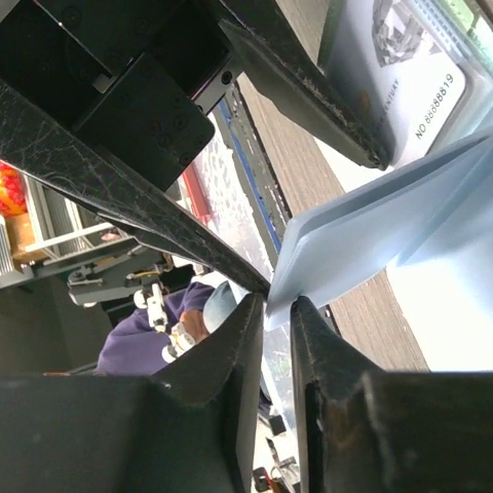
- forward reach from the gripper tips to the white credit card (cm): 4.5
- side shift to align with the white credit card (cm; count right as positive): 3.6
